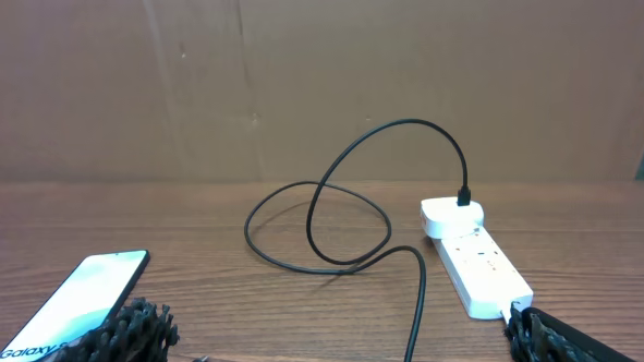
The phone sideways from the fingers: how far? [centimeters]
Looks like 26.6 cm to the left.

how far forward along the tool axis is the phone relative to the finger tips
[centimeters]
21.4 cm forward.

